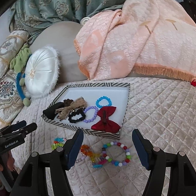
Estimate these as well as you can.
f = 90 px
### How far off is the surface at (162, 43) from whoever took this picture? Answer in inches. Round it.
12 in

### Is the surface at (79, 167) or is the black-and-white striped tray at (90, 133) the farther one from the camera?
The black-and-white striped tray at (90, 133)

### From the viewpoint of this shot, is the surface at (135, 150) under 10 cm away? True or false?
False

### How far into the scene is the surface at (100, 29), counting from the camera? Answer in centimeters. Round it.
40 cm

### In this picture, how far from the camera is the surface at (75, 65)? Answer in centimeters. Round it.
58 cm

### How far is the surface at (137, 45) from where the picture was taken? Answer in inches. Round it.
14 in

